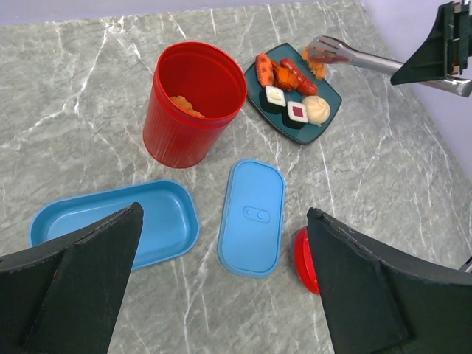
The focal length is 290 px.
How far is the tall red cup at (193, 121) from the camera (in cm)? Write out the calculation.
Real size: about 17.4 cm
Opposite edges: (184, 168), (208, 44)
Size in the image = sqrt((208 - 184)^2 + (168 - 44)^2) = 126 px
Depth = focal length * real size / size in the image = 290 * 17.4 / 126 = 40.0 cm
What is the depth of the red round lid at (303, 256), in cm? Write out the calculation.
Real size: about 8.6 cm
Opposite edges: (298, 232), (310, 291)
Size in the image = sqrt((310 - 298)^2 + (291 - 232)^2) = 60 px
Depth = focal length * real size / size in the image = 290 * 8.6 / 60 = 41.6 cm
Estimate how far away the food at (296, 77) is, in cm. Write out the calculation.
Real size: about 9.1 cm
Opposite edges: (280, 60), (313, 94)
Size in the image = sqrt((313 - 280)^2 + (94 - 60)^2) = 47 px
Depth = focal length * real size / size in the image = 290 * 9.1 / 47 = 56.1 cm
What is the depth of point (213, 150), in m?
0.476
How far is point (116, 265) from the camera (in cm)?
12.0
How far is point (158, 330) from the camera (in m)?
0.366
